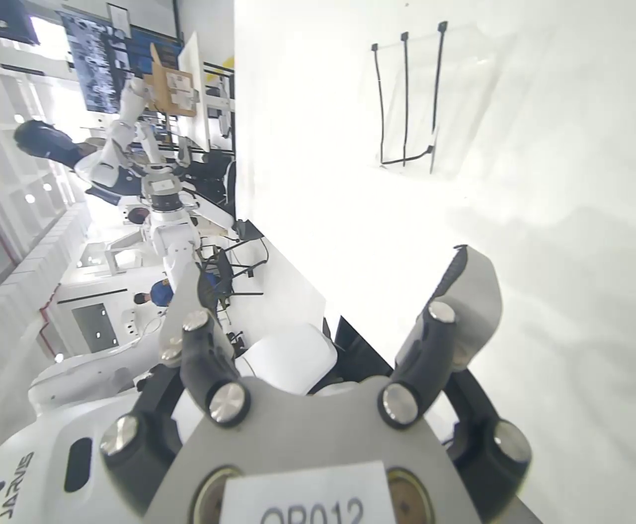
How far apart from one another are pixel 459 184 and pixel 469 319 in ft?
0.49

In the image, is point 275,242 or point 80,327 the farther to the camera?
point 80,327

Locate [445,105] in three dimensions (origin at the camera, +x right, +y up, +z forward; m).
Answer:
(0.103, 0.121, 0.189)

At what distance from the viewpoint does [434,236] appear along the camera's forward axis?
0.21 metres

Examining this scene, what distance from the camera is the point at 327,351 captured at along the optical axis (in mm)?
554

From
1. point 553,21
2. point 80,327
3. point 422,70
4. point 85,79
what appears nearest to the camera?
point 553,21

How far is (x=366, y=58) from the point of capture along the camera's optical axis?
24.4 cm

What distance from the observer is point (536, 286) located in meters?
0.16

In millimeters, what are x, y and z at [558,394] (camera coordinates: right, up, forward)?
(164, -101, 155)

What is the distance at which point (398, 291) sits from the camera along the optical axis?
25.6 cm

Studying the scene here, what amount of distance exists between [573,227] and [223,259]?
9.442 feet

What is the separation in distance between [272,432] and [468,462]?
5.5 cm

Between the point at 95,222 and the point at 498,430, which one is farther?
the point at 95,222

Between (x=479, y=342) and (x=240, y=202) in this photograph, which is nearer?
(x=479, y=342)

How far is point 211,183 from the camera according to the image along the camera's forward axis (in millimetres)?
2089

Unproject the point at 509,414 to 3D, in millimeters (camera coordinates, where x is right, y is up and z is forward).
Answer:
(151, -133, 181)

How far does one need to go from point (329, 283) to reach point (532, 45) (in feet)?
1.04

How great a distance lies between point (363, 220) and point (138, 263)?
547.2cm

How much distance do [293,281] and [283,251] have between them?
168.2 cm

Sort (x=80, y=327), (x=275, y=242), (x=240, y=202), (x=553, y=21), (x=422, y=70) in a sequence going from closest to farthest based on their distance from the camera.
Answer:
(x=553, y=21) < (x=422, y=70) < (x=275, y=242) < (x=240, y=202) < (x=80, y=327)

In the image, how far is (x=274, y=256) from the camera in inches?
94.29

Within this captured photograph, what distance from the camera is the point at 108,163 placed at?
3.947 feet

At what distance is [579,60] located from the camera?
126 mm
